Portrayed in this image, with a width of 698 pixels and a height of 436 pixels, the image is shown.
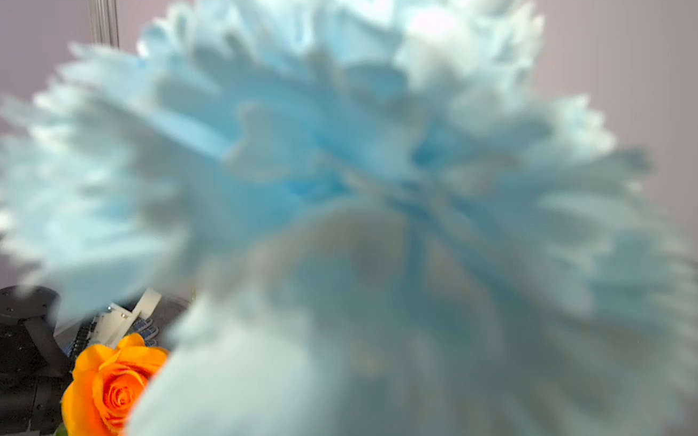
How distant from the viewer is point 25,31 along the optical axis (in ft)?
1.891

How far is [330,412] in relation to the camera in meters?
0.055

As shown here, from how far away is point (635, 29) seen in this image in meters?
0.495

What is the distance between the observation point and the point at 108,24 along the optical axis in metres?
0.709

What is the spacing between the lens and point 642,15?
48.7 centimetres

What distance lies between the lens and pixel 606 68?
0.519 metres

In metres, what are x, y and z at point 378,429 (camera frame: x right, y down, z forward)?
(0.004, 0.028, 0.056)

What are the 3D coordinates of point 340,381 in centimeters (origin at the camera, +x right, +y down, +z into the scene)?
(-0.2, 2.2, 5.7)

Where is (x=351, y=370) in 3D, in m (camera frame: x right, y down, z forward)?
(0.000, 0.021, 0.057)

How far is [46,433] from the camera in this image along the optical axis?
1.014 feet

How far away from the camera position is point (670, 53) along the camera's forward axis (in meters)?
0.493

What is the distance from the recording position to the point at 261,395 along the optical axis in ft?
0.183
